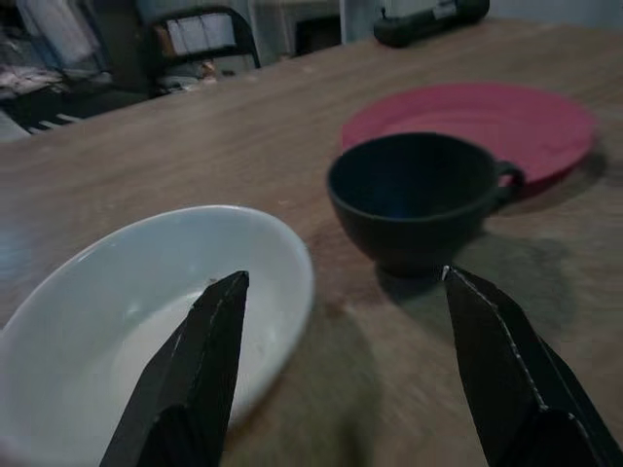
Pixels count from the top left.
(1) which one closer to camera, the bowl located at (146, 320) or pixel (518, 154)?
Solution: bowl located at (146, 320)
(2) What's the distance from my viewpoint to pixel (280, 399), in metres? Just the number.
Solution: 0.190
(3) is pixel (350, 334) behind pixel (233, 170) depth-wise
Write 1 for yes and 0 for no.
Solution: 0
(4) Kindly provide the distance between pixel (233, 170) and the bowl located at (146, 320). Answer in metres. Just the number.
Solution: 0.198
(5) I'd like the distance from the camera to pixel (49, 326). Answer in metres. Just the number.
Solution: 0.212
